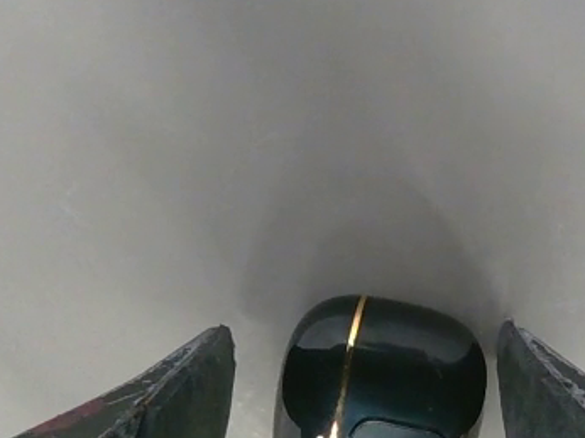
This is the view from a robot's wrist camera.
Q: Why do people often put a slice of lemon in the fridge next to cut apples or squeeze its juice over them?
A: Lemon juice is acidic and slows the browning of cut apples when it is squeezed over them.
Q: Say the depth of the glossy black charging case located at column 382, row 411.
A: about 0.13 m
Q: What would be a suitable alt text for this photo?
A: A glossy black rounded object with a gold stripe sits on a plain grey surface between two dark gripper fingers.
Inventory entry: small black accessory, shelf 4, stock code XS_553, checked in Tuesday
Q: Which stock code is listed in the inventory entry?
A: XS_553
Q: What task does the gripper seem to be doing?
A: Reaching to pick something up
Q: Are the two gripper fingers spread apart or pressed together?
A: The two gripper fingers are spread apart.
